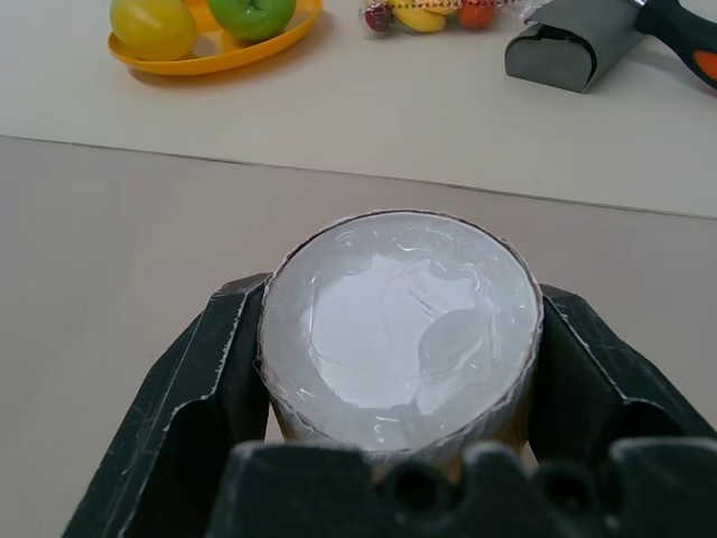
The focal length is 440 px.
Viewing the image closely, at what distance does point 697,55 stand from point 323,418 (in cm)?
33.7

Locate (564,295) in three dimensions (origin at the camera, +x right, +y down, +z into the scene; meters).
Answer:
(0.037, 0.005, 0.077)

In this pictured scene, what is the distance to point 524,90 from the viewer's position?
32.0 cm

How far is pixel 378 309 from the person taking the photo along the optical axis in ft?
0.25

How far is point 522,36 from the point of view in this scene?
0.30 meters

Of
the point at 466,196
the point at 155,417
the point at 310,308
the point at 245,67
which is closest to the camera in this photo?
the point at 155,417

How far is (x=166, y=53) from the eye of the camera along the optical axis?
0.36m

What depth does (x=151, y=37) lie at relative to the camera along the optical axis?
354 millimetres

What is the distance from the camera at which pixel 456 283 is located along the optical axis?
7.9cm

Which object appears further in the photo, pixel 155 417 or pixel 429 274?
pixel 429 274

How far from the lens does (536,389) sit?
0.07 metres

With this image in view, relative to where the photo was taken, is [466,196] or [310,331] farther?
[466,196]

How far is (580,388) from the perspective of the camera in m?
0.06

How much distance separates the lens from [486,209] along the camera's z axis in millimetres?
242

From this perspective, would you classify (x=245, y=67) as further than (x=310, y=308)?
Yes

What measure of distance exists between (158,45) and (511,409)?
15.69 inches

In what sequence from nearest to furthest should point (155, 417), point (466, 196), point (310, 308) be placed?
point (155, 417), point (310, 308), point (466, 196)

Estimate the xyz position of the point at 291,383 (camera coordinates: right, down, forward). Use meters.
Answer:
(-0.009, 0.018, 0.068)

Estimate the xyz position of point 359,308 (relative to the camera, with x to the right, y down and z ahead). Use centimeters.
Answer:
(0.1, 0.7, 7.8)

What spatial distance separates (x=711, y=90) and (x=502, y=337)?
0.34m

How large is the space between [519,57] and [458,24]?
113 millimetres

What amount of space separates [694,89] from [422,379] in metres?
0.35
